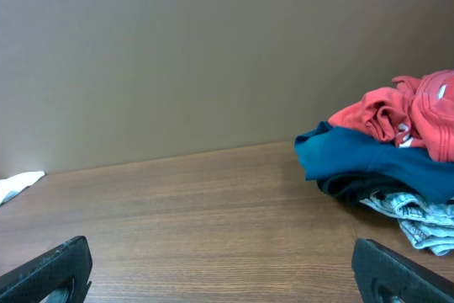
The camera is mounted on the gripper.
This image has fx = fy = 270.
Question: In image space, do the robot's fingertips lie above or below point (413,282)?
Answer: Above

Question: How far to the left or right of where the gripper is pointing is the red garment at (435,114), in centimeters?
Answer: Right by 23 centimeters

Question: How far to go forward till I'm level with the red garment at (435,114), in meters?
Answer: 0.22 meters

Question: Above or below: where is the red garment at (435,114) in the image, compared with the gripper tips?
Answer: Above

